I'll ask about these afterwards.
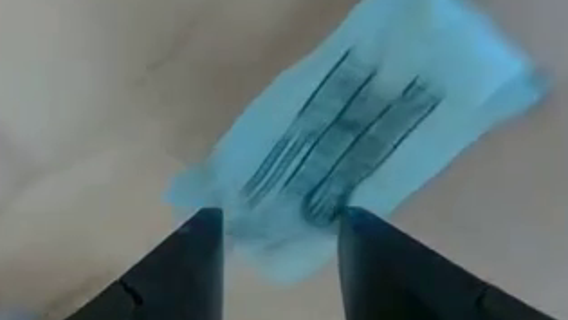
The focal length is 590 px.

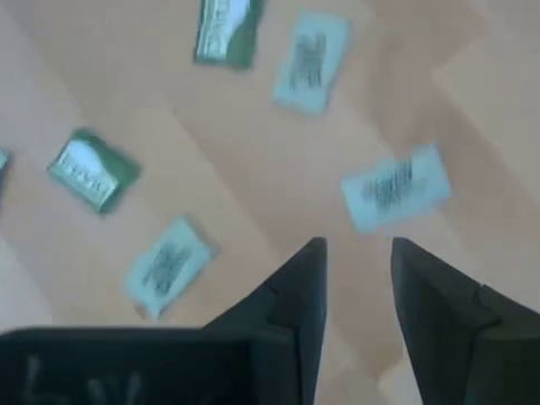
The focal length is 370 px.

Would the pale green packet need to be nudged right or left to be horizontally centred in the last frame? Right
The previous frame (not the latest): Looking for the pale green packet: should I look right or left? Right
